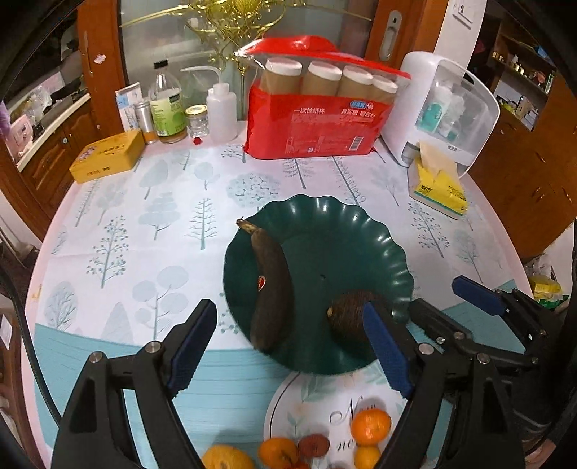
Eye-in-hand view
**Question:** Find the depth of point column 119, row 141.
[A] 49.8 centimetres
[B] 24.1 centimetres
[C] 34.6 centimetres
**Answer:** [C]

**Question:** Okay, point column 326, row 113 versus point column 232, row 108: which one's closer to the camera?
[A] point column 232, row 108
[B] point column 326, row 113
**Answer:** [B]

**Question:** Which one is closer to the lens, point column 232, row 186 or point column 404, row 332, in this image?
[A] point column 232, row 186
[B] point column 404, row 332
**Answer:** [B]

